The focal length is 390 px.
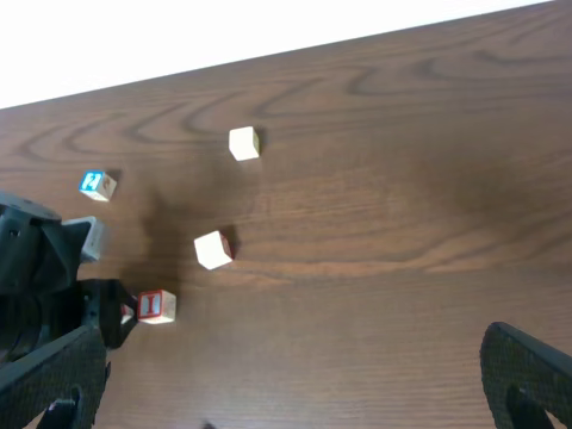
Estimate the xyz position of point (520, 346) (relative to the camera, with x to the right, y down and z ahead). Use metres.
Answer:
(0.048, 0.027, 0.078)

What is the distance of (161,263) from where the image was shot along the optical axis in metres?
0.475

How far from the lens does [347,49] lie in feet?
1.801

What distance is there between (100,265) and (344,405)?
342 mm

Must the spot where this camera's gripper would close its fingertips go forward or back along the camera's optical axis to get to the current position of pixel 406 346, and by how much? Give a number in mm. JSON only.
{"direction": "forward", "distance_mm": 280}

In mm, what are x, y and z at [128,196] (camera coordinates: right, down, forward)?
(-217, -26, 532)

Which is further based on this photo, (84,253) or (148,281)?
(148,281)

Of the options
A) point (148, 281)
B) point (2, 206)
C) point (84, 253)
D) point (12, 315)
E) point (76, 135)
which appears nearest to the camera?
point (2, 206)

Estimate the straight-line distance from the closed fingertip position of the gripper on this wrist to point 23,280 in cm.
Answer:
26.7

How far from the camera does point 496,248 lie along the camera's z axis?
392 millimetres

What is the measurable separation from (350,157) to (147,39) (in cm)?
35.2

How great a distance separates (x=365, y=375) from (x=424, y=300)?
9.5 cm

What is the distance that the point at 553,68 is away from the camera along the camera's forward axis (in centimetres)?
46.1

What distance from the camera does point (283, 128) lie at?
1.700 feet

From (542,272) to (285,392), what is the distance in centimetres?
27.9

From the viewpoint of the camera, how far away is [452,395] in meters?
0.350

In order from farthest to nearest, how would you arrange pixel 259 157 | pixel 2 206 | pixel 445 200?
pixel 259 157 > pixel 445 200 > pixel 2 206

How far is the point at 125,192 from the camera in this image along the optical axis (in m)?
0.534

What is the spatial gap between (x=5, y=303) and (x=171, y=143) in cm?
32.0

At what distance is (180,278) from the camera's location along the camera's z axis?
46.2cm

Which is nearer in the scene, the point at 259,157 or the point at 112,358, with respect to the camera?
the point at 112,358

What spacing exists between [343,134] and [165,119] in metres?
0.270

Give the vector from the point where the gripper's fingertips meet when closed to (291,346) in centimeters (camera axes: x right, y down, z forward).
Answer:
(0.6, 10.2, 30.6)

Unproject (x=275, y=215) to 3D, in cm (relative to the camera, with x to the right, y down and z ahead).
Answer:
(-1.2, 0.1, 46.7)

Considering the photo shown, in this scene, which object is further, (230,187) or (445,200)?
(230,187)

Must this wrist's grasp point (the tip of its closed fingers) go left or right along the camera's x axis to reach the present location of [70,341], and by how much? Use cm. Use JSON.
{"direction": "left", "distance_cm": 4.8}

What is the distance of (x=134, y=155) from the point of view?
55.9cm
